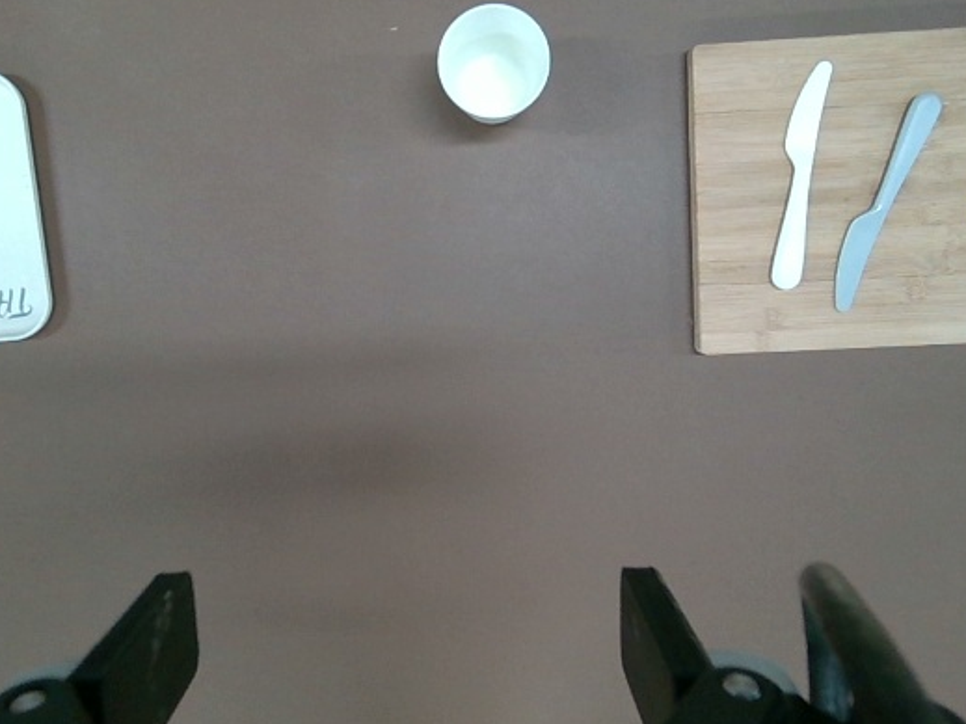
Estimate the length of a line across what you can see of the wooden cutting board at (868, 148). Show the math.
True size ~ 23.6 cm
Endpoints: (864, 36), (877, 344)
Size in pixels = sqrt((877 - 864)**2 + (344 - 36)**2) = 308 px
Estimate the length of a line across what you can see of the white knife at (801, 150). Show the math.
True size ~ 16.8 cm
Endpoints: (781, 287), (814, 68)
Size in pixels = sqrt((814 - 781)**2 + (287 - 68)**2) = 221 px
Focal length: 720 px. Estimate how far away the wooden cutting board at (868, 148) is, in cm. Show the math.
Depth = focal length * true size / size in pixels = 720 * 23.6 / 308 = 55.2 cm
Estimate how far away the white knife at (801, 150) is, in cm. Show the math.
Depth = focal length * true size / size in pixels = 720 * 16.8 / 221 = 54.7 cm
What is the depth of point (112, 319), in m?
0.60
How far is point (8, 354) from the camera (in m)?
0.60
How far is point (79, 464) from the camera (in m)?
0.61
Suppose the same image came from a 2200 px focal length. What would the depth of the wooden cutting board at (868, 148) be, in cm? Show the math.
Depth = focal length * true size / size in pixels = 2200 * 23.6 / 308 = 168.6 cm
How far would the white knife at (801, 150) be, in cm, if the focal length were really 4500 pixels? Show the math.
Depth = focal length * true size / size in pixels = 4500 * 16.8 / 221 = 342.1 cm
